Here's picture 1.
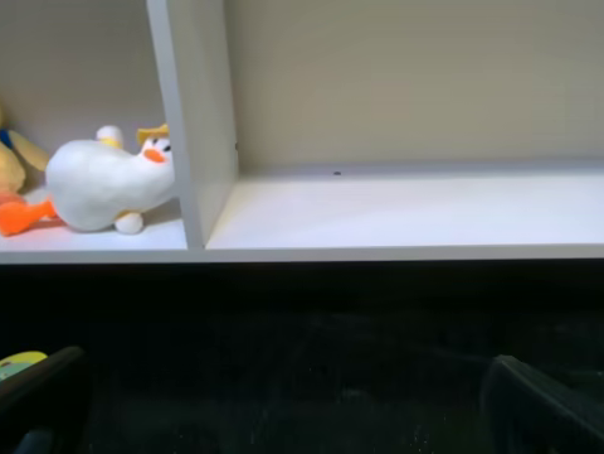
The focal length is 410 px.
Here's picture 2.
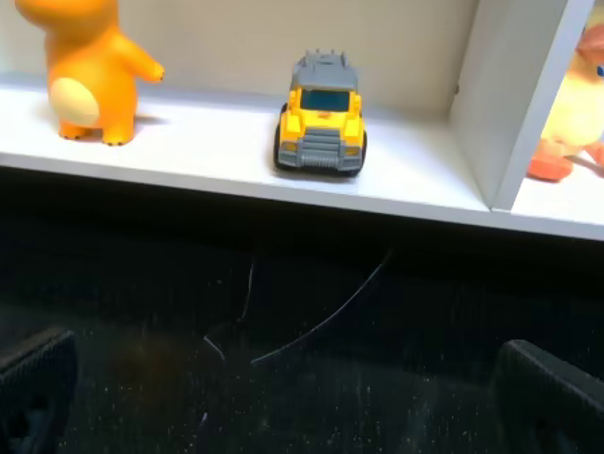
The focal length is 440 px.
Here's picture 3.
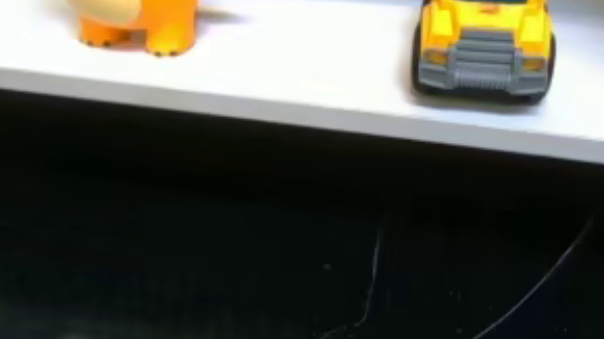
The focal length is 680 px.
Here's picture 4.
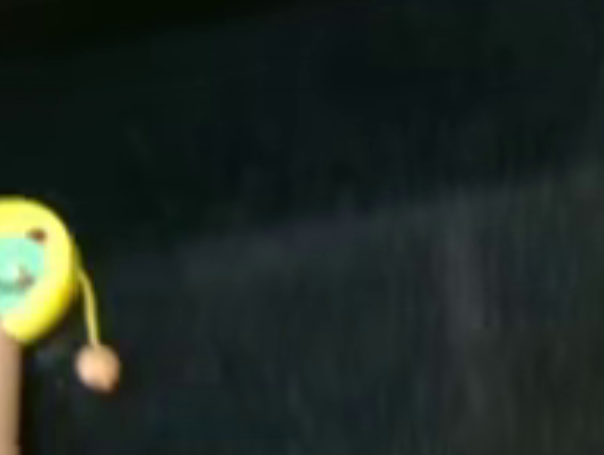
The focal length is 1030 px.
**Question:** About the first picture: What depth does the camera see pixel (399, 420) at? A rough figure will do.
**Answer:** 27 cm

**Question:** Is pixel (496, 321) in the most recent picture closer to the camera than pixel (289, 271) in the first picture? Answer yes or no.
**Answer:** Yes

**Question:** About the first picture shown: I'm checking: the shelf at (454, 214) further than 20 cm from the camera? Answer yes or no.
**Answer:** Yes

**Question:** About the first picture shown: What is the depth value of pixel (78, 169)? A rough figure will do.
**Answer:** 32 cm

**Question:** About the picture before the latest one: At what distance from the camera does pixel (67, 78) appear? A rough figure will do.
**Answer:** 35 cm

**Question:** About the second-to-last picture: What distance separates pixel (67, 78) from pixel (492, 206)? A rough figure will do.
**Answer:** 24 cm

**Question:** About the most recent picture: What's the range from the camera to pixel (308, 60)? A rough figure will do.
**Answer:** 34 cm

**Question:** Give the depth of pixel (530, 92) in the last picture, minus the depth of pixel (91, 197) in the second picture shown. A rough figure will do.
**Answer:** -12 cm

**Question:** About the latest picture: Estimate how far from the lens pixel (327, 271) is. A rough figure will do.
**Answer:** 30 cm

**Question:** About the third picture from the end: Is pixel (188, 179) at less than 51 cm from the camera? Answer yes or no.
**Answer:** Yes

